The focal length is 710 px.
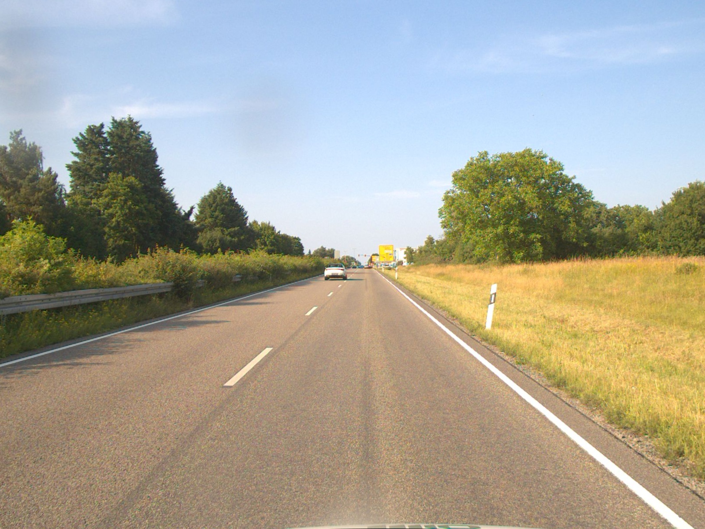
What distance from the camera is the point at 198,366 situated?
414 inches

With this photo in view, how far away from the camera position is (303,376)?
9509 millimetres

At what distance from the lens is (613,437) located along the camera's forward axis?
20.3ft

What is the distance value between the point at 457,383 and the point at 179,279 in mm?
17273

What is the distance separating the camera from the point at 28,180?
56.3 metres

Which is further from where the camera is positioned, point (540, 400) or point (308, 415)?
point (540, 400)

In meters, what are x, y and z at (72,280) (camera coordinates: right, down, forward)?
(-6.26, 0.35, 16.24)

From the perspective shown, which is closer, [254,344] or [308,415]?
[308,415]

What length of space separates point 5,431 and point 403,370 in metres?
5.34

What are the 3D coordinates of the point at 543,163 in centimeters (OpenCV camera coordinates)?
(1562, -789, 5754)

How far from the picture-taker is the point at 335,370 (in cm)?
1021

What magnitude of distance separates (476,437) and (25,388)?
5530mm

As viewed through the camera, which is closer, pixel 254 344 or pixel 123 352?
pixel 123 352

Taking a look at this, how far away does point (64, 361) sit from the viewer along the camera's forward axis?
11179 mm

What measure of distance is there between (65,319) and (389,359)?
6965 millimetres

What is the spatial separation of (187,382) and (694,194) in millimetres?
63055

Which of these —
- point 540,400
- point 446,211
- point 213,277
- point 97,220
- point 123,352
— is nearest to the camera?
point 540,400

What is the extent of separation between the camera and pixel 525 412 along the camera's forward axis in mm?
7318

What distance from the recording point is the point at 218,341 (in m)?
13.8

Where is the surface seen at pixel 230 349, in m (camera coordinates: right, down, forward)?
(-2.11, 1.40, 12.47)

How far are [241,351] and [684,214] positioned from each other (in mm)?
58691

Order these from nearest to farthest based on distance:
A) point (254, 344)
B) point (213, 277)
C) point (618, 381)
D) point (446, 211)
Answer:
point (618, 381)
point (254, 344)
point (213, 277)
point (446, 211)

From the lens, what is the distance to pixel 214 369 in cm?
1023
